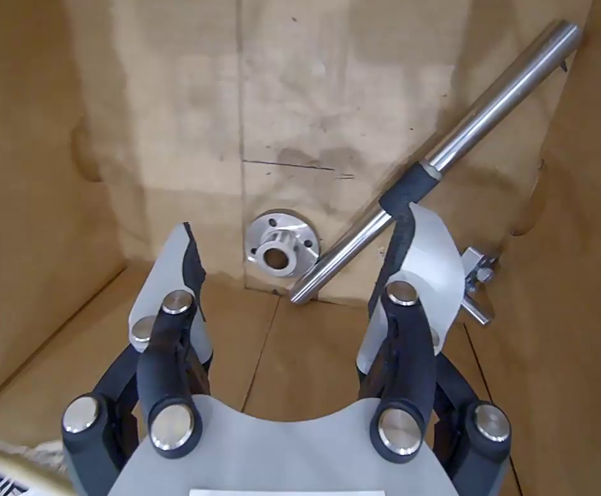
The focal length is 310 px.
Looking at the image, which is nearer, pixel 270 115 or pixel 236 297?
pixel 270 115

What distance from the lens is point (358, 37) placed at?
15.3 cm

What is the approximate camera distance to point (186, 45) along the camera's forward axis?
17.0cm

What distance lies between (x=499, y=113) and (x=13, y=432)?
31.0 cm

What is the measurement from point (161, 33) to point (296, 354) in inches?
8.82

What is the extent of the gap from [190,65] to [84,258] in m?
0.167

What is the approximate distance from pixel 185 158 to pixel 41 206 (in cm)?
9.8

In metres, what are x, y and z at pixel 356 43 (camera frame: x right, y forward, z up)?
(0.029, 0.154, 0.111)

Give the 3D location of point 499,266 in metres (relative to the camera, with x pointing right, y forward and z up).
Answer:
(0.129, 0.197, -0.012)

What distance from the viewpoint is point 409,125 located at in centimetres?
17.3

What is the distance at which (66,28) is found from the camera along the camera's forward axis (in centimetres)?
17.5

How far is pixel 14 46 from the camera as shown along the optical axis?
0.153 meters

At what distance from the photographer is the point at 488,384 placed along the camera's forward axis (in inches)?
7.28

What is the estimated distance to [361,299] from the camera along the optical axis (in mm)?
249

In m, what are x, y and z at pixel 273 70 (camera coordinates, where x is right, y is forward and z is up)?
(-0.018, 0.169, 0.105)

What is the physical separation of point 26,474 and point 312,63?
0.838 ft

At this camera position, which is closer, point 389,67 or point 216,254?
point 389,67

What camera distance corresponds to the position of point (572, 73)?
14.3cm

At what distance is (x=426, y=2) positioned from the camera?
0.138m

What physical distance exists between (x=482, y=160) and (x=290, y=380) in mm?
183
